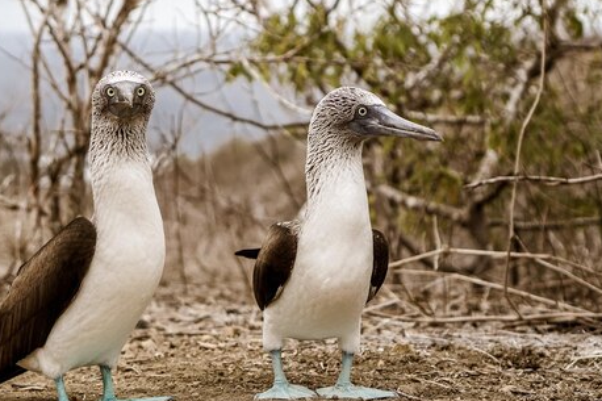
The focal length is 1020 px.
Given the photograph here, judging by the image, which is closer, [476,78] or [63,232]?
[63,232]

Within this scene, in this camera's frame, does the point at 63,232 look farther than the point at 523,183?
No

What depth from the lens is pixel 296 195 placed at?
11027 mm

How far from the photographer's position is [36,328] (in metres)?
4.03

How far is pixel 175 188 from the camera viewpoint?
788cm

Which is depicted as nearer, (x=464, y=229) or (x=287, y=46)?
(x=287, y=46)

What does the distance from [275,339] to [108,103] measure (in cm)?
118

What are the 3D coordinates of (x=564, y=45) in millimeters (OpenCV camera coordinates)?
(1932, -1137, 7544)

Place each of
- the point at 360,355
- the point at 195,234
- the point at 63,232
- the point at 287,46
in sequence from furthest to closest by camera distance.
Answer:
the point at 195,234 → the point at 287,46 → the point at 360,355 → the point at 63,232

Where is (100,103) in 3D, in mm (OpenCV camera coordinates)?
(-799, -388, 4041)

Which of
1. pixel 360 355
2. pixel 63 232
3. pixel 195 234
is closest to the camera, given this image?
pixel 63 232

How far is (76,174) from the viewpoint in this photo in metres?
7.51

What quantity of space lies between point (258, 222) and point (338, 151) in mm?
4320

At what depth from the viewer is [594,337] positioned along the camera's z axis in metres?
5.79

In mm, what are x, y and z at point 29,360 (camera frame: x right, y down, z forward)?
(-1118, 661, 4164)

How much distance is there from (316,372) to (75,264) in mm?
1522

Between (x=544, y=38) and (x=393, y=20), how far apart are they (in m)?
1.86

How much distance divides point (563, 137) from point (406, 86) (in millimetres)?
1220

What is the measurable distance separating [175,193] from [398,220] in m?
1.74

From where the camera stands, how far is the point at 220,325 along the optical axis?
21.4ft

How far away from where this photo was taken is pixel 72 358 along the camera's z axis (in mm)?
4057

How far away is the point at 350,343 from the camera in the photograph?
4.21 meters

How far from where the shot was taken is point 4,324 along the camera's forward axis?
4.13 metres
